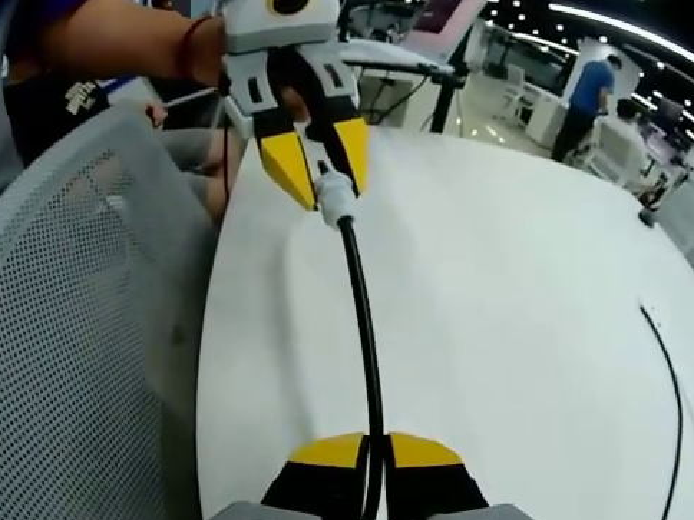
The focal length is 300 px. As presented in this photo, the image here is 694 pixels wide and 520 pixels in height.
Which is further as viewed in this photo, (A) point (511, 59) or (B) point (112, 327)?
(A) point (511, 59)

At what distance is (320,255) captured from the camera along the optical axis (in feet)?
0.972

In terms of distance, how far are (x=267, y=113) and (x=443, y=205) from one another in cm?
28.4

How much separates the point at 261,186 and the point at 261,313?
19.4 cm

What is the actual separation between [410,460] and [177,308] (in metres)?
0.230

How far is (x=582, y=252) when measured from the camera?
1.220ft

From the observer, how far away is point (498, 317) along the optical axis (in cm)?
26.4

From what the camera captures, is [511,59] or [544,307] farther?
[511,59]

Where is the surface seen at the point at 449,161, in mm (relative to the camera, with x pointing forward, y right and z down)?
(500, 179, -179)

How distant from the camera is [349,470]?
7.1cm

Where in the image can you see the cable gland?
(333, 198)

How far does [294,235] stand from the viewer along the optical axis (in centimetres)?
31.3

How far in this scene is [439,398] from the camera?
0.664ft

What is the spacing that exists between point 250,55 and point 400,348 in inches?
10.06

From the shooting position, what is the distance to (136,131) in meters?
0.212

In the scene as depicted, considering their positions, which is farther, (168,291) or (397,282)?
(397,282)

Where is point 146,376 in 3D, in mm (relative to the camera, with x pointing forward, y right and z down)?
(173, -146, 79)

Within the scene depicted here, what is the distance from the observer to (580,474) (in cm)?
14.8
